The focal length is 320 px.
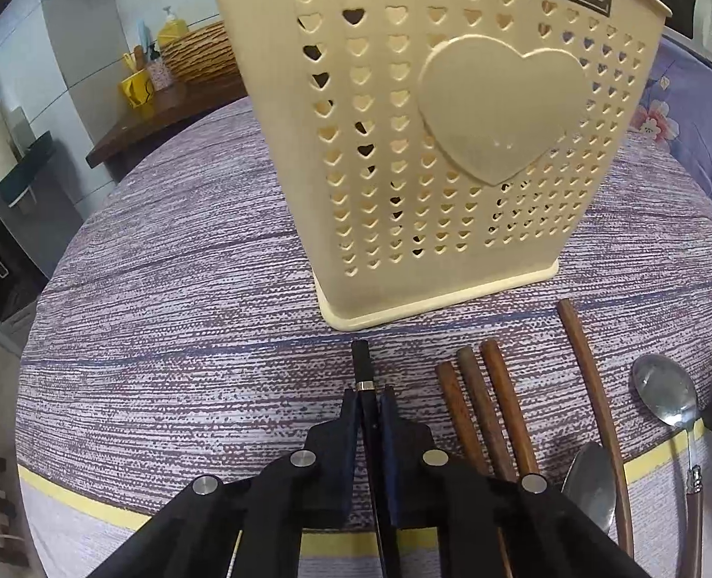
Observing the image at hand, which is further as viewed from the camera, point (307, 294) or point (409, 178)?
point (307, 294)

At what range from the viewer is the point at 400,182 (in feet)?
0.292

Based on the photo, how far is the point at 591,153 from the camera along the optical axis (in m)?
0.087

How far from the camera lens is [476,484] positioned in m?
0.061

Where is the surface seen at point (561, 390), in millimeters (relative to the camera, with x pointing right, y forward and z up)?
(93, 116, -44)

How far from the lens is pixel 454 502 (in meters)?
0.056

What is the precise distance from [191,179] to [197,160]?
1.57 inches

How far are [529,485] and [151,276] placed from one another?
0.232 metres

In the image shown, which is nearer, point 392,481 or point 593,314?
point 392,481

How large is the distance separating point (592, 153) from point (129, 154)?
31.73 inches

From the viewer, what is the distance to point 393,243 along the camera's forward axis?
11.3 cm

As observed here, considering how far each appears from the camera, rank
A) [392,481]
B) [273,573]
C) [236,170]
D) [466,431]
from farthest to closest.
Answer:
[236,170] → [466,431] → [392,481] → [273,573]

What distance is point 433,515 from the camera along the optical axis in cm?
5.8

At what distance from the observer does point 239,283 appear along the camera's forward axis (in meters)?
0.171

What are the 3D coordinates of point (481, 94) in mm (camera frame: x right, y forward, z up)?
(31, 65, 50)

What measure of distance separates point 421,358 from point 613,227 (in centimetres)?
18.0

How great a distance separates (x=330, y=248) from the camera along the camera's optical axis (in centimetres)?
10.6
